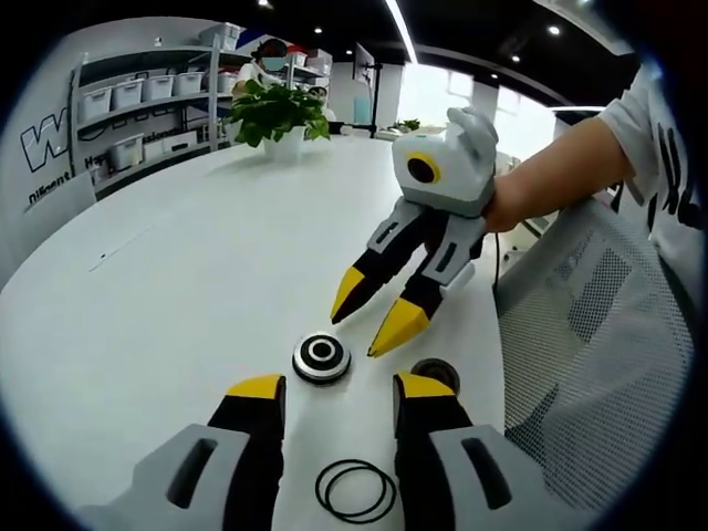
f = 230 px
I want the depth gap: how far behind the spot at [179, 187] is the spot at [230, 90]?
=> 121.7 cm
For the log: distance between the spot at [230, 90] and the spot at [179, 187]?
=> 223.5 cm
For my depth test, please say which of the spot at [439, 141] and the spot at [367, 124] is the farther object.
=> The spot at [367, 124]
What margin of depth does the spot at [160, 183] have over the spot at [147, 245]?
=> 28.6 cm
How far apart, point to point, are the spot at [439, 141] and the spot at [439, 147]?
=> 0.5 cm
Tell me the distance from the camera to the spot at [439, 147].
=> 13.2 cm
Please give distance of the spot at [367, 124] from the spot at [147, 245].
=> 197.5 cm
